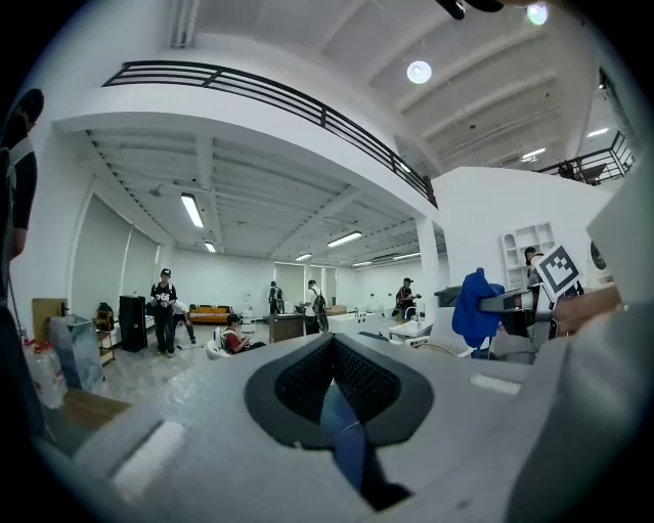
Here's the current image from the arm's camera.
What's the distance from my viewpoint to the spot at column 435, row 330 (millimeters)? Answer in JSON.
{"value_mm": 1351}
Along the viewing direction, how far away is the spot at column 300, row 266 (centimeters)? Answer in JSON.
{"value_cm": 589.3}
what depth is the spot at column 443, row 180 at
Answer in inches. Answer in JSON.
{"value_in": 121.8}
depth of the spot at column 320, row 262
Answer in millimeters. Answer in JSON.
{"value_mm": 5839}
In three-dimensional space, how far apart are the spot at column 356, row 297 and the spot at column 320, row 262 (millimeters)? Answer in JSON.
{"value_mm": 1881}
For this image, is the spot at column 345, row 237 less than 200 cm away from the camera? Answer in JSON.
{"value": false}
